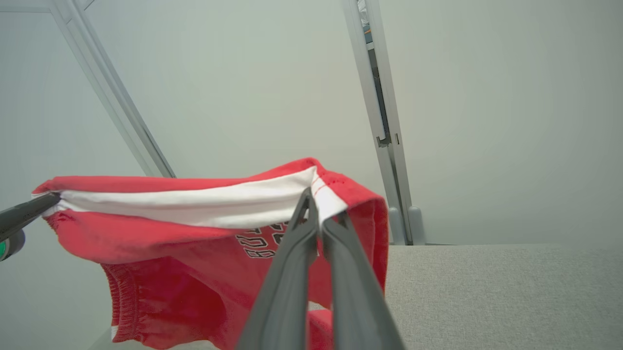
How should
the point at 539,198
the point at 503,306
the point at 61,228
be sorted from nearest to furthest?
the point at 61,228 < the point at 503,306 < the point at 539,198

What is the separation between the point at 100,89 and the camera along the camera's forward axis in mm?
973

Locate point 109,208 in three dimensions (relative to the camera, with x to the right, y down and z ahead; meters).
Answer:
(-0.165, 0.028, 0.192)

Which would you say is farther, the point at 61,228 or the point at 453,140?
the point at 453,140

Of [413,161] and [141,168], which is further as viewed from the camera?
[141,168]

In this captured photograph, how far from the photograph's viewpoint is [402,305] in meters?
0.376

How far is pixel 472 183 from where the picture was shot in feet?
2.290

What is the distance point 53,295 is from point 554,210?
152.1 cm

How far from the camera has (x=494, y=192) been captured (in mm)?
685

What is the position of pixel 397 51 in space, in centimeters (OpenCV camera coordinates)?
(22.5, -32.1, 62.3)

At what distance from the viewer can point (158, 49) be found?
0.883 meters

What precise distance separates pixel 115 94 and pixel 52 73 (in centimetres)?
25.7

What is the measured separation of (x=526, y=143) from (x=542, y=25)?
27.1 cm

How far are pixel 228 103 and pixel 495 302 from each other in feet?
2.975

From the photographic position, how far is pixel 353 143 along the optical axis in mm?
782

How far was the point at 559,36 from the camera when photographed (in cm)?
48.8

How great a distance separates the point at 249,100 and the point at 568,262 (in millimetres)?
882

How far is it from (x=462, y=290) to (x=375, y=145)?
47.3cm

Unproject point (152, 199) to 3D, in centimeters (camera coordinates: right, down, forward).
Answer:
(-11.3, 1.8, 17.0)

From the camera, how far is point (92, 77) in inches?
36.87

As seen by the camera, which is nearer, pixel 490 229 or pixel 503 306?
pixel 503 306

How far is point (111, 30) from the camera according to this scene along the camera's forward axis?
920 mm

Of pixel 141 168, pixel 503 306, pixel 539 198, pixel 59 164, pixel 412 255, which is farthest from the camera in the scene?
pixel 141 168
